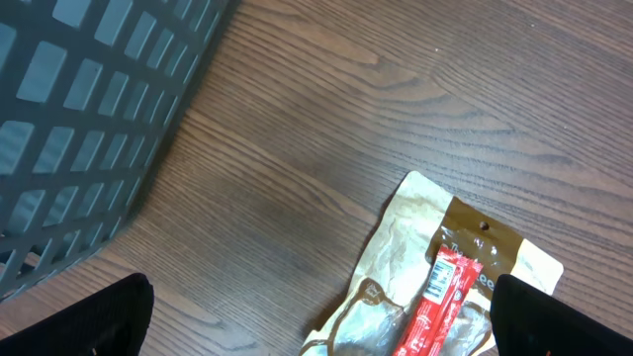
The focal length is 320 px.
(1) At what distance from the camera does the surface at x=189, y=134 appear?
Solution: 30.1 centimetres
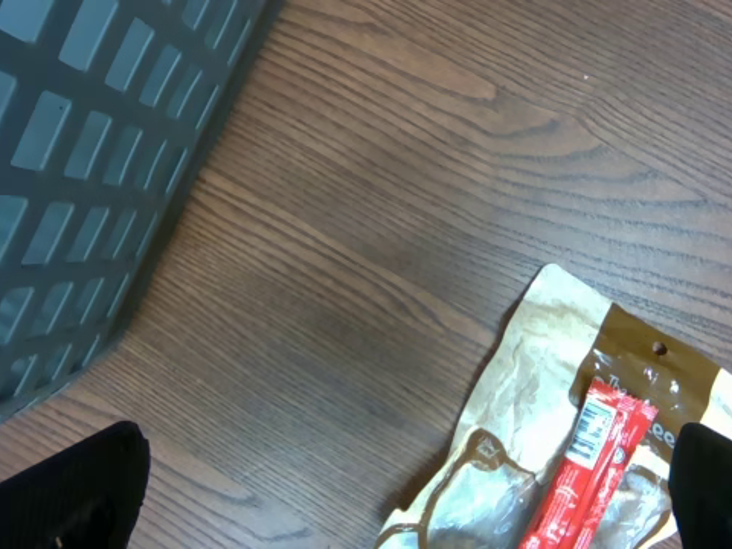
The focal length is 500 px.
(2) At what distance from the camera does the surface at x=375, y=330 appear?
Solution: 29.4 centimetres
